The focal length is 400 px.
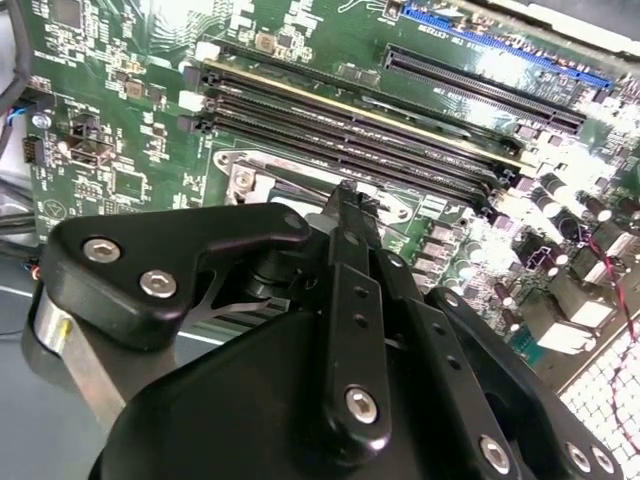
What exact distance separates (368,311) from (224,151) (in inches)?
5.20

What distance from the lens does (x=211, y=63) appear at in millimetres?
149

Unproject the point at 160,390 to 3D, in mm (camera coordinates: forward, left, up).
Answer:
(59, 23, -23)

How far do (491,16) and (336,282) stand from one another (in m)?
0.075

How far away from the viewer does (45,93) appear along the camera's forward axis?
0.592 ft

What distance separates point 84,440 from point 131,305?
16.7cm

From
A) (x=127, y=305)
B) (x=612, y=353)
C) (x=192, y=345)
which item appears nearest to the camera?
(x=127, y=305)

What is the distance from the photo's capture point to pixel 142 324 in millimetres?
67

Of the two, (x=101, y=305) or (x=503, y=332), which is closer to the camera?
(x=101, y=305)

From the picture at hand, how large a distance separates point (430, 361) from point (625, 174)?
17.4cm

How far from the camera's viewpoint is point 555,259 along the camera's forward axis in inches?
8.00

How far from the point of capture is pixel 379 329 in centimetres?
8.2

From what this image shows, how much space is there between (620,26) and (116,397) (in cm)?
13.6

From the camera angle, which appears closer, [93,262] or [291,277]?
[93,262]

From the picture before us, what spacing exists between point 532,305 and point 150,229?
21.4 centimetres

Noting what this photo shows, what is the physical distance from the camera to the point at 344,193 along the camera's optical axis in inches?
6.07

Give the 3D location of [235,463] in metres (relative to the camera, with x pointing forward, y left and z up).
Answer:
(0.054, 0.011, -0.031)

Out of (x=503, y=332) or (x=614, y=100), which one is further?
(x=503, y=332)

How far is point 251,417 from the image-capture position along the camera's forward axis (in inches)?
2.38

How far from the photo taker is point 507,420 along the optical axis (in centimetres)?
9.2

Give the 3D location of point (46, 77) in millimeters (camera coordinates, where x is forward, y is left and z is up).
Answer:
(178, 123, 73)

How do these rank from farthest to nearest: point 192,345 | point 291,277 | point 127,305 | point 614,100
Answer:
point 192,345, point 614,100, point 291,277, point 127,305

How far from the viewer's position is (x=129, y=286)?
0.068 metres
